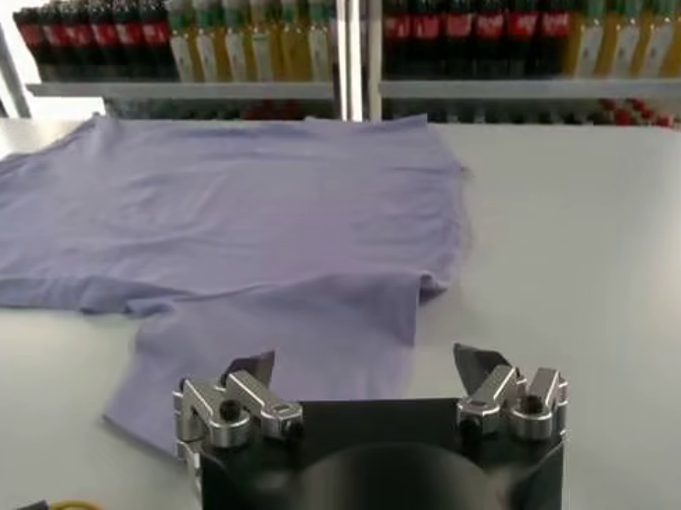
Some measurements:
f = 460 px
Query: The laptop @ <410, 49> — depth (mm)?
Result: I don't see any laptop in this image.
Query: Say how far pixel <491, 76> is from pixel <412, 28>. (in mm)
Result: 217 mm
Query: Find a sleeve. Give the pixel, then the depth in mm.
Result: <282, 334>, 322 mm
